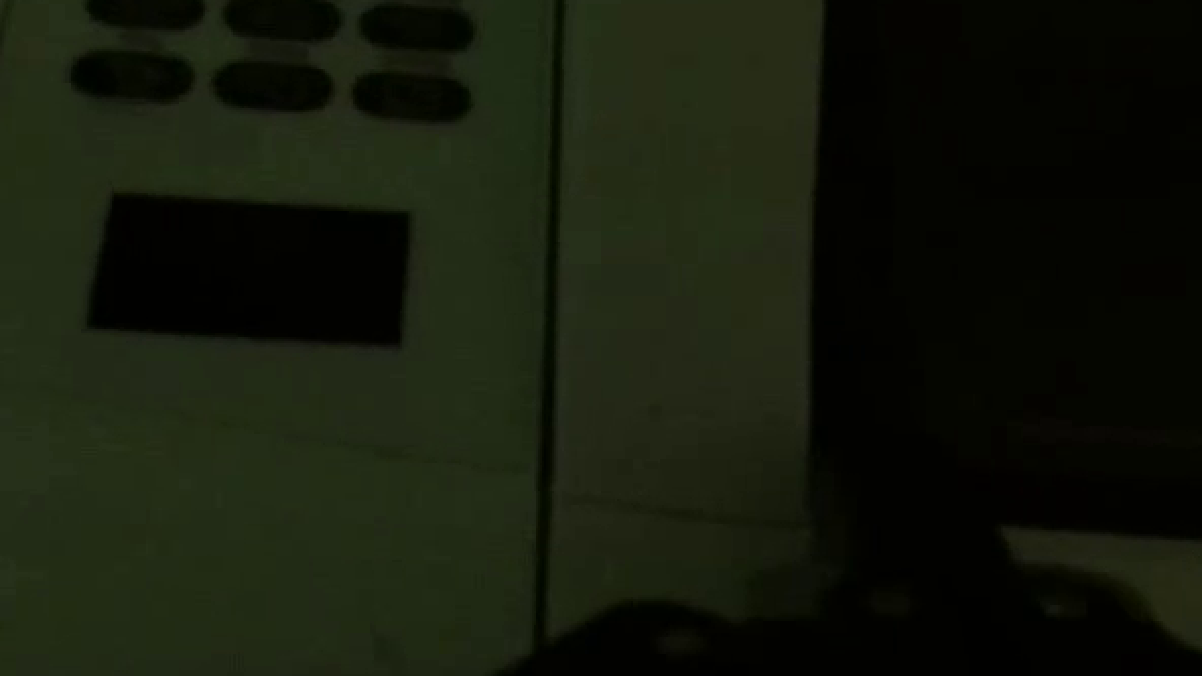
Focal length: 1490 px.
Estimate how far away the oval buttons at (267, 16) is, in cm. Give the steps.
Real size: about 1.5 cm
Edges: (228, 16), (340, 16)
Apparent size = 340 - 228 = 112 px
Distance from the camera = focal length * real size / apparent size = 1490 * 1.5 / 112 = 20.0 cm
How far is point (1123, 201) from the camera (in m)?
0.21
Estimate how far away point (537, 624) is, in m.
0.17
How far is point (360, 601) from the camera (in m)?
0.17
